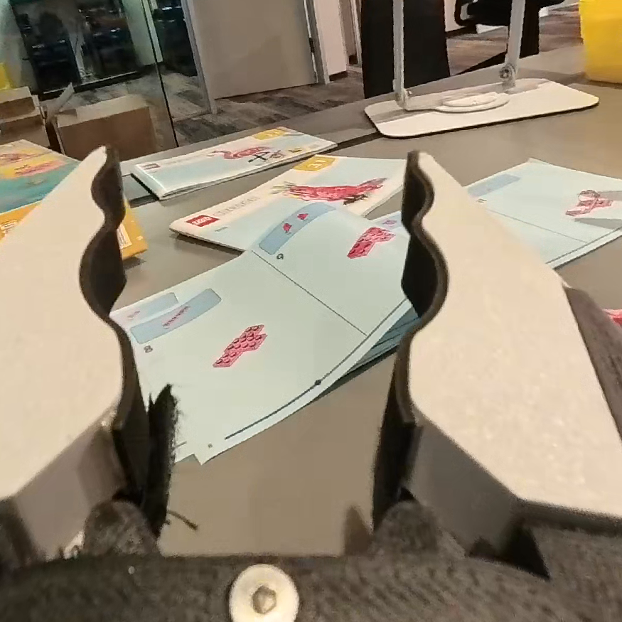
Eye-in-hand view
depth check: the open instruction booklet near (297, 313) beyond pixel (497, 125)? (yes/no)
no
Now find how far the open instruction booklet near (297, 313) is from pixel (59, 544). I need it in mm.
I'd say 243 millimetres.
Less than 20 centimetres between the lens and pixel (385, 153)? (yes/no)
no
